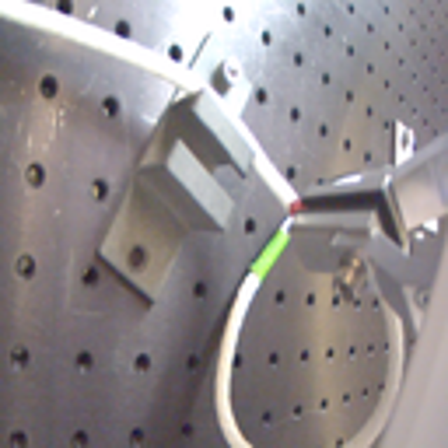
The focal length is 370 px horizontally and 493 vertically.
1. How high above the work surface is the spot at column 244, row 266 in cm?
About 0.0 centimeters
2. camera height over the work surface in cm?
About 13.1 centimeters
